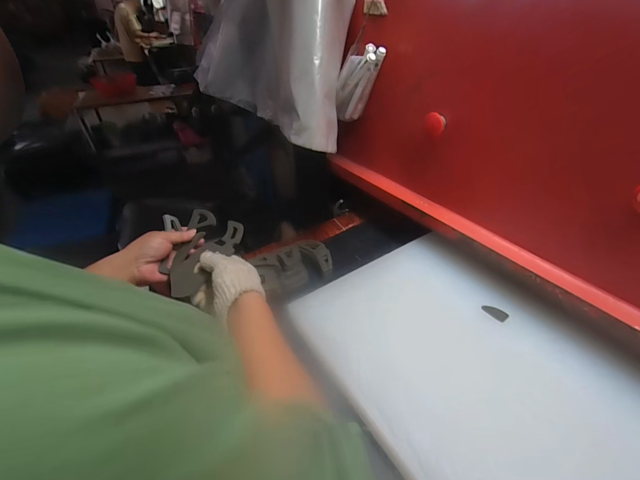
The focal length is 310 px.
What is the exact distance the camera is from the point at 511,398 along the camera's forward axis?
1.460 feet

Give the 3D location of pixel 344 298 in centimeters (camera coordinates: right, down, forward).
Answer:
(4.5, 10.9, 57.5)

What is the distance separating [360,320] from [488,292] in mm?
219

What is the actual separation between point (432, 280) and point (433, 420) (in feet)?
0.73

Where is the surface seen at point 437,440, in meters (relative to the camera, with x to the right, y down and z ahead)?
(0.182, 0.310, 0.479)

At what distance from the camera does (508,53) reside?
441 millimetres

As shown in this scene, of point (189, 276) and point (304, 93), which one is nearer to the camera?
point (189, 276)

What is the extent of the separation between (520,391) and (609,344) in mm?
127

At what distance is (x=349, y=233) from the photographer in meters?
0.73

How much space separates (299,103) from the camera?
20.95 inches

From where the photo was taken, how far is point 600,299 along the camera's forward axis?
0.40m

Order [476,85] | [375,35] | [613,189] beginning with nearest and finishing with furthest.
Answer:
[613,189]
[476,85]
[375,35]

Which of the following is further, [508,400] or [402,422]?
[402,422]

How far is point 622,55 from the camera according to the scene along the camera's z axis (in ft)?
1.16

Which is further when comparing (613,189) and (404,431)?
(404,431)

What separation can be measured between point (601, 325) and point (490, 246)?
165 mm

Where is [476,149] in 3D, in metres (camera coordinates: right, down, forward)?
(0.281, -0.163, 0.553)

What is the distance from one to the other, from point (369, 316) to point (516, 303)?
9.24 inches

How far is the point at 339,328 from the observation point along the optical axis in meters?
0.57

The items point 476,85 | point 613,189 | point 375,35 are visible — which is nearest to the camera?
point 613,189

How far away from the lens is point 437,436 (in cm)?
48.1

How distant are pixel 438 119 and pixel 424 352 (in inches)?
15.37

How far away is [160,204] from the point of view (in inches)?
89.14
